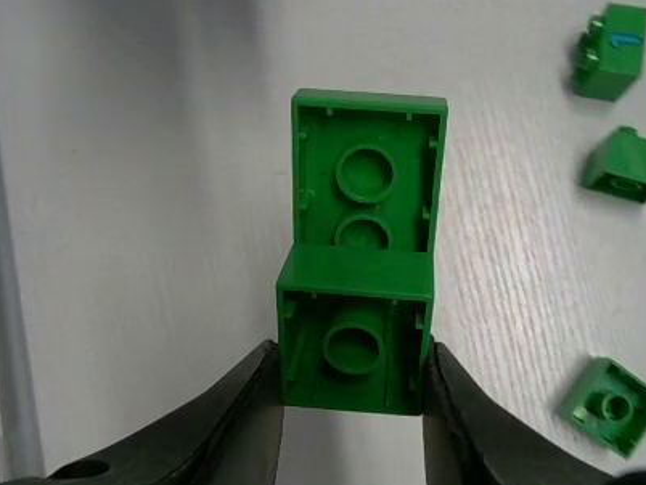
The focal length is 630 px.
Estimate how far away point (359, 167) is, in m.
0.14
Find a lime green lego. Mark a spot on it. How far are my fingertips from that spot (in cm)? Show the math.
Where the fingertips would meet: pixel (354, 357), depth: about 14.9 cm
Lime green lego: pixel (611, 405), depth: about 27.9 cm
Ahead = object depth - fingertip depth = 27.9 - 14.9 = 13.0 cm
Right of the fingertips: about 10.9 cm
Down from the fingertips: about 3.6 cm
Distance = sqrt(ahead^2 + right^2 + down^2) = sqrt(13.0^2 + 10.9^2 + 3.6^2) = 17.3 cm
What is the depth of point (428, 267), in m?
0.14
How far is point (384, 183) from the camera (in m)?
0.14
